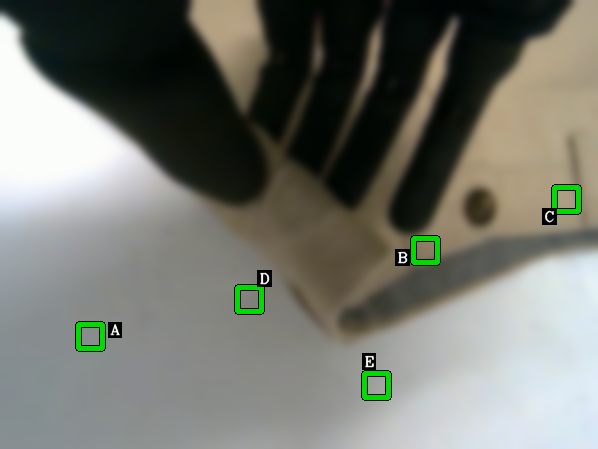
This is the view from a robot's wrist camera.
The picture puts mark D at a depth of 15.7cm.
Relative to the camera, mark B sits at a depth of 18.2cm.
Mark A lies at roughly 13.9cm from the camera.
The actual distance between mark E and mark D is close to 7.1cm.
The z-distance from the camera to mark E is 16.7cm.
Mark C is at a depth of 21.3cm.
